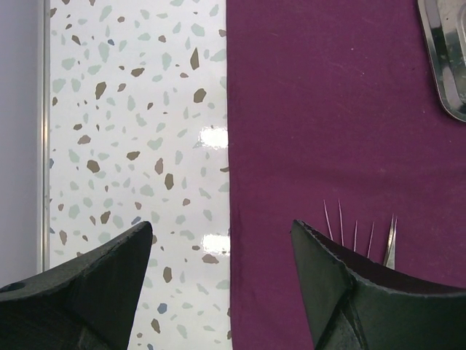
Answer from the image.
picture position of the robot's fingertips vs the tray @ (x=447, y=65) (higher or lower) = lower
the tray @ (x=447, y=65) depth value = 286 millimetres
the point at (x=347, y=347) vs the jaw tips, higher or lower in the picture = lower
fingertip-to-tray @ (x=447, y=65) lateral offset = right by 223 millimetres
